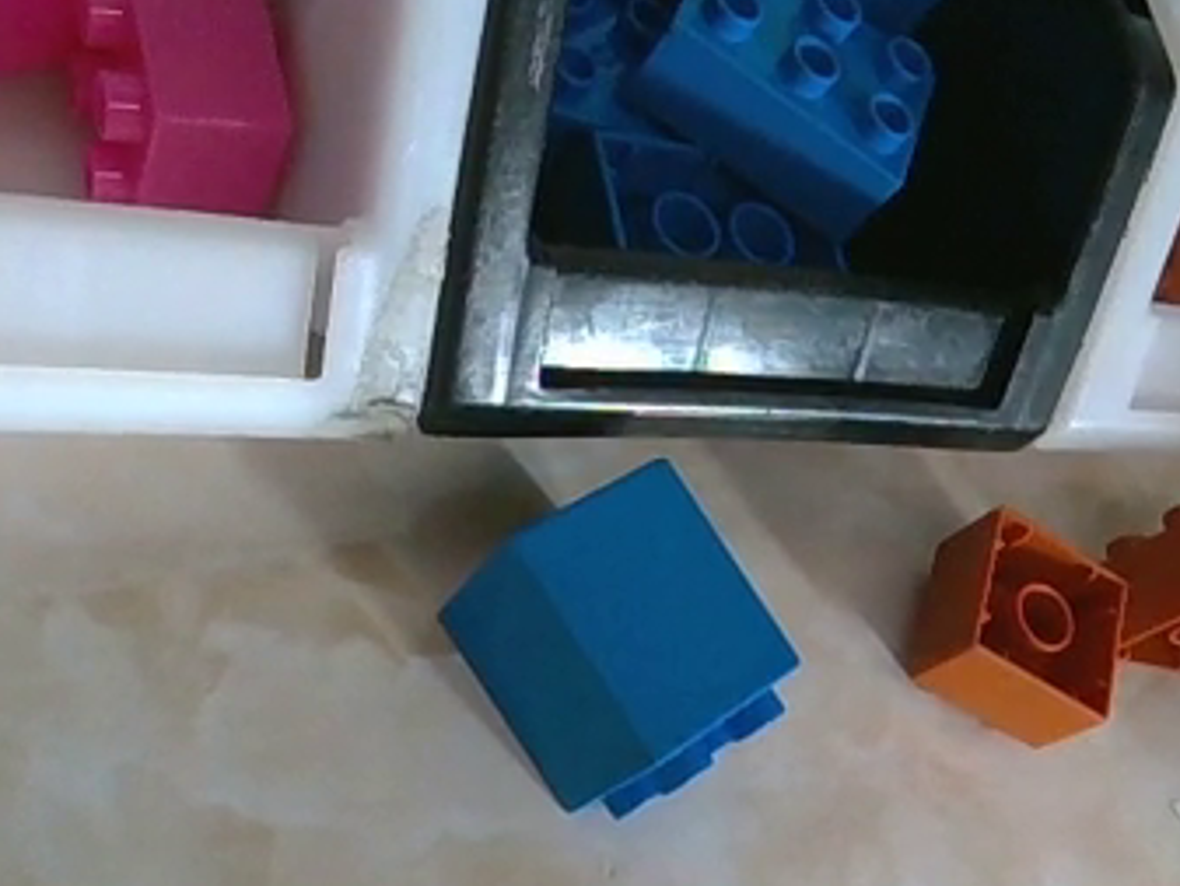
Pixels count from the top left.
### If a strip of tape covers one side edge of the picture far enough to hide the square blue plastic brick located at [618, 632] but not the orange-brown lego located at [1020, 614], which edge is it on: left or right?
Left.

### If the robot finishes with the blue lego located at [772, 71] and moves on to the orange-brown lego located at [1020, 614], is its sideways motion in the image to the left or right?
Right.

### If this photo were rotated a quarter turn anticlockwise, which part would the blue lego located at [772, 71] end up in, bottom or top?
Top.

